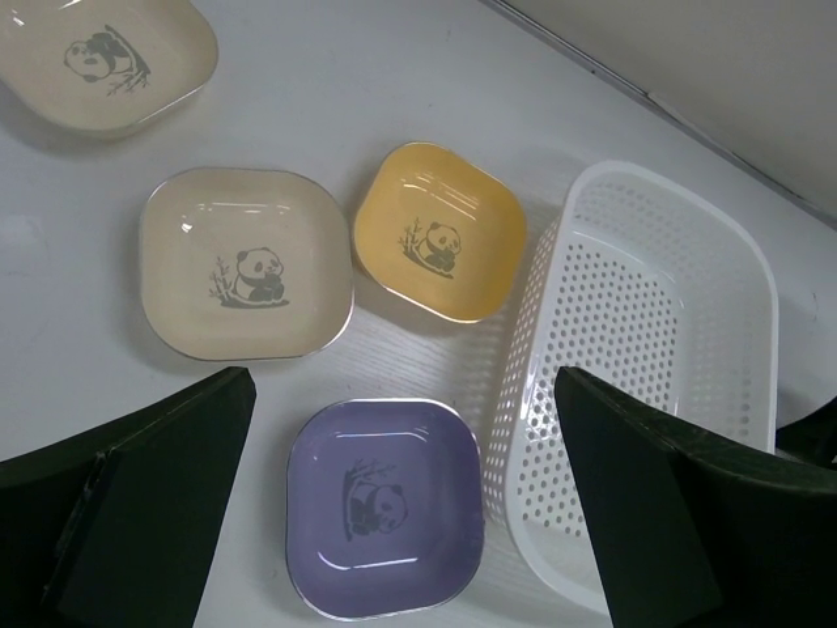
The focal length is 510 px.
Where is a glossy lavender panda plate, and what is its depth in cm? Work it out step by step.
Location: (385, 493)
Opposite edges: (288, 510), (481, 510)
Apparent size = 481 - 288 = 193 px
True size ≈ 14.0 cm
Distance = focal length · true size / apparent size = 510 · 14.0 / 193 = 37.0 cm
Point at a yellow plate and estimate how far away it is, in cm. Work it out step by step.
Location: (440, 228)
Opposite edges: (367, 195), (516, 269)
Apparent size = √((516 - 367)² + (269 - 195)²) = 166 px
True size ≈ 14.0 cm
Distance = focal length · true size / apparent size = 510 · 14.0 / 166 = 43.0 cm
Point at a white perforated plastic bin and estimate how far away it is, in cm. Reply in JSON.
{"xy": [651, 291], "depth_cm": 52.8}
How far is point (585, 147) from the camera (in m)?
0.550
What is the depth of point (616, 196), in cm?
46.7
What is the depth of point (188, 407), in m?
0.110
